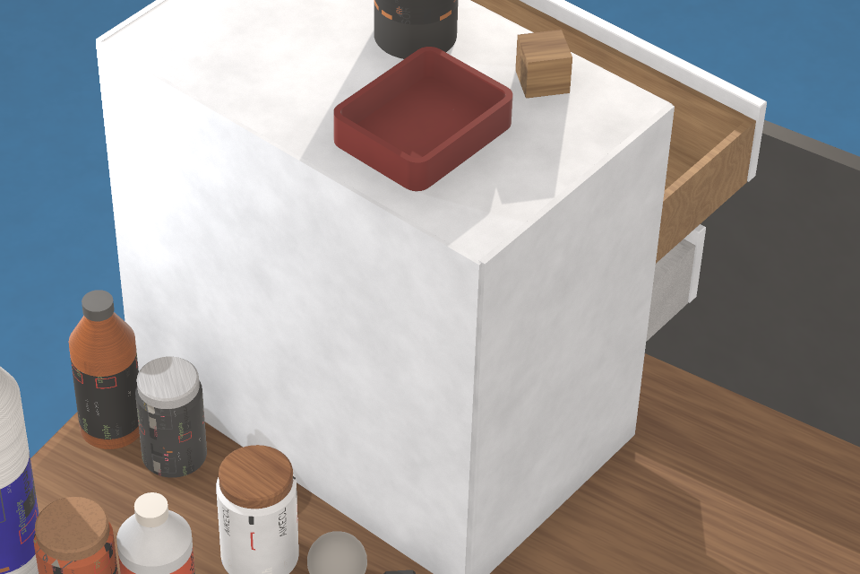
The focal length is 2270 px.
I'd like the distance from the camera to the bottle at (x=105, y=374). Roughly 2.20 m
Please tell me the depth of the jar at (x=74, y=538) as seen from the camera. Roughly 2.02 m
Give me the range from the camera to the point at (x=271, y=396). Roughly 2.19 m
Depth of the point at (x=395, y=506) from the viewer? Roughly 2.15 m
Not the pixel distance, the real one: how far is the bottle at (x=105, y=374) from the point at (x=271, y=396)? Roughly 0.16 m
Which sits in front relative to the camera, the point at (x=610, y=290) or the point at (x=118, y=300)? The point at (x=610, y=290)
How far from the camera would you say the point at (x=405, y=220) is? Roughly 1.89 m
Tell me the distance from the viewpoint to the point at (x=119, y=31). Roughly 2.07 m
